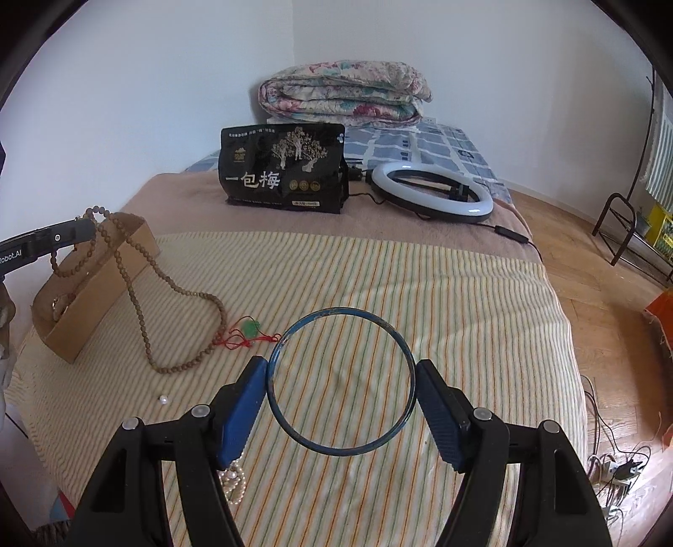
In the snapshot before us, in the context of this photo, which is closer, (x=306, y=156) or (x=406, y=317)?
(x=406, y=317)

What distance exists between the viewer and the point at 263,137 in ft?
1.210

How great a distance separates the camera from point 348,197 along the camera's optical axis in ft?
1.496

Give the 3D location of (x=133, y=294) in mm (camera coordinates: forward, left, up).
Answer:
(286, 296, -4)

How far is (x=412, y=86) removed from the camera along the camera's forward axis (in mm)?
746

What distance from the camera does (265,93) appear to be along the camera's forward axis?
87.0 centimetres

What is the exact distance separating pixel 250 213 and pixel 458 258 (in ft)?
1.145

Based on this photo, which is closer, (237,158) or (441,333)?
(441,333)

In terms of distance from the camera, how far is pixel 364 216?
16.24 inches

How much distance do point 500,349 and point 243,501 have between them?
0.291 m

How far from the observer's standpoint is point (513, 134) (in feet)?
3.538

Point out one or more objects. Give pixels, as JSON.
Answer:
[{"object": "blue bangle", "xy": [276, 399]}]

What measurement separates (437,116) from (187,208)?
4.716 feet

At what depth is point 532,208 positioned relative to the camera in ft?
3.917

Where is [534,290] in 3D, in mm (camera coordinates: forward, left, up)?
(289, -278, 2)

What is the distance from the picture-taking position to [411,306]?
0.280m

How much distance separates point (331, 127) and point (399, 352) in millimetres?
331
